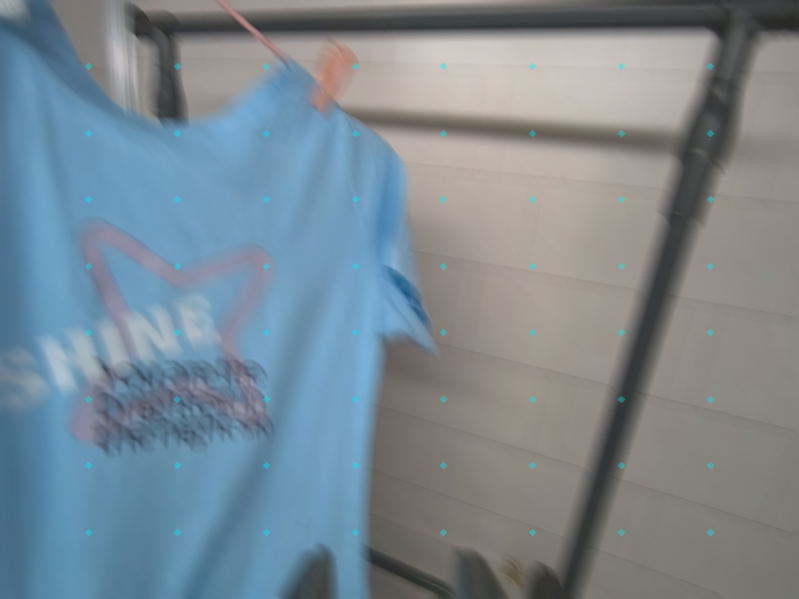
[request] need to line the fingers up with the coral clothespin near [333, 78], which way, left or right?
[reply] left
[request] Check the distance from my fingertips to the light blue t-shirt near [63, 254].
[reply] 29.3 cm
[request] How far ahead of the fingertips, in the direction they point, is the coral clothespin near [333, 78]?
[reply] 37.3 cm
